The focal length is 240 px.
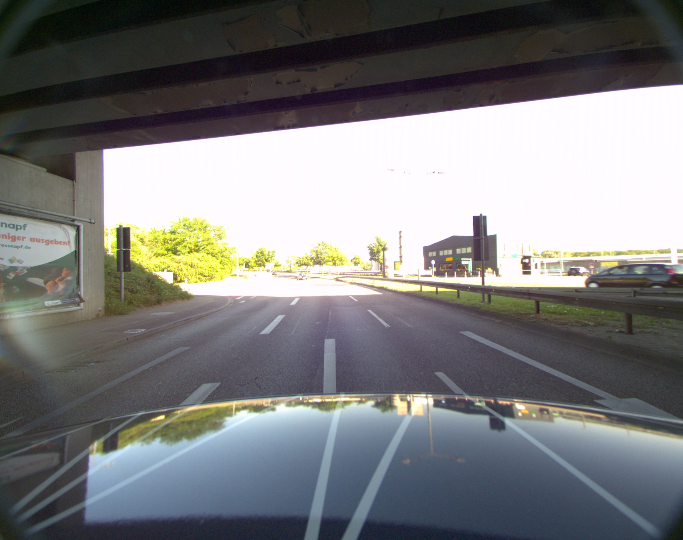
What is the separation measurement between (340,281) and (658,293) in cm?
3078

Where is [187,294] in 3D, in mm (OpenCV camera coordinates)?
(-9278, 1322, 14309)

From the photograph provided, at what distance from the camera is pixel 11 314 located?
6.01 metres

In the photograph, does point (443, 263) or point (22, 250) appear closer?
point (22, 250)

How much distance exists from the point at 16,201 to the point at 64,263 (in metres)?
1.83

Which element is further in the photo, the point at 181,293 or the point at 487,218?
the point at 181,293

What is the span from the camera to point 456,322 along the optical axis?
7.58m

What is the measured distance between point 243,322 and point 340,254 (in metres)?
41.5

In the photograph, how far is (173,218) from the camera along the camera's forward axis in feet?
174

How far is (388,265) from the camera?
3216cm

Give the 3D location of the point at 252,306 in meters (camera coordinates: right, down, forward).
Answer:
(-5.01, 1.86, 13.37)

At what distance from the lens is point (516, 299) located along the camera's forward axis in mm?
6914

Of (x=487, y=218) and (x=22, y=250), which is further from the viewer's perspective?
(x=487, y=218)

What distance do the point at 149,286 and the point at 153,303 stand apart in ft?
8.78

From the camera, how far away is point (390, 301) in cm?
1280

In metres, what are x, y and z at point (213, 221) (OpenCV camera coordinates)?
(-31.63, -12.45, 58.41)

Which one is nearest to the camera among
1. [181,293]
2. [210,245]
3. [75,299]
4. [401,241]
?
[75,299]

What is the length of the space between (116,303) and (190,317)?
2983mm

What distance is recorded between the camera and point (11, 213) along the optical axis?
562 cm

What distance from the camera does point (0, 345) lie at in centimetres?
568

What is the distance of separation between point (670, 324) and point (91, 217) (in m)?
14.6

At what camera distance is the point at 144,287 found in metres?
12.8

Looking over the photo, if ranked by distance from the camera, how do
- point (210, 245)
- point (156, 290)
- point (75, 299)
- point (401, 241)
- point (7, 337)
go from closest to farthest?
1. point (7, 337)
2. point (75, 299)
3. point (156, 290)
4. point (401, 241)
5. point (210, 245)
